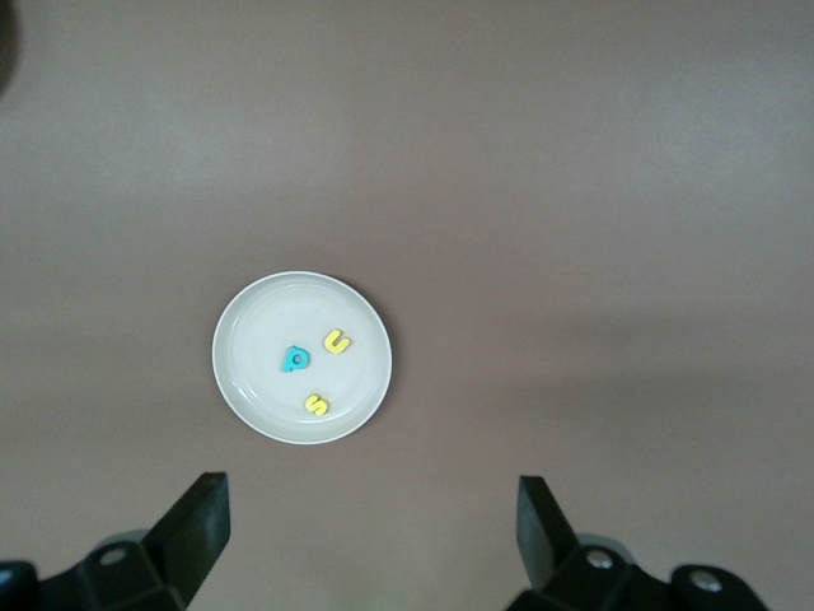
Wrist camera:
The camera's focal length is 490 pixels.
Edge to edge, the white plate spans 197 mm.
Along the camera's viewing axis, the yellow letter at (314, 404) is 567 mm out.
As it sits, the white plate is 18 mm tall.
